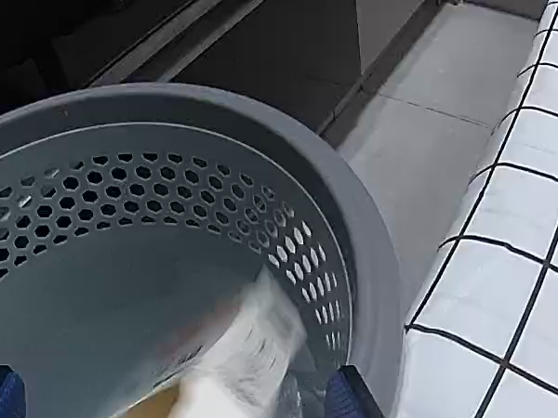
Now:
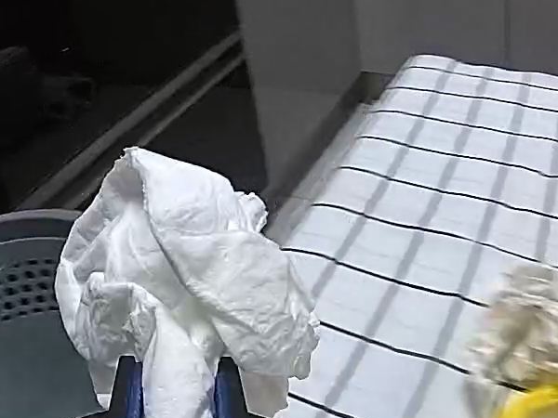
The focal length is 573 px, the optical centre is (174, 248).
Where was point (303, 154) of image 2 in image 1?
[393, 53]
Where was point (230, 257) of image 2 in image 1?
out of view
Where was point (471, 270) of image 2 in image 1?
out of view
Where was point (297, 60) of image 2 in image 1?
out of view
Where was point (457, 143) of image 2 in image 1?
out of view
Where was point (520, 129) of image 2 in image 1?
out of view
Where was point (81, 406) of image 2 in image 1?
[166, 347]
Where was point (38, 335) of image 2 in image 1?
[120, 259]
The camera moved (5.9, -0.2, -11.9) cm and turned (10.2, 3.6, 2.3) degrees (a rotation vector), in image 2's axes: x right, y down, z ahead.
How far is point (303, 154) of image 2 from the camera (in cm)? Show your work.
In image 1: (393, 53)
Lens distortion: too large to triangulate
Estimated depth ~ 110.2 cm
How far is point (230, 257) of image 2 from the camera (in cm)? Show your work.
In image 1: out of view, so can't triangulate
Estimated depth ~ 12.6 cm
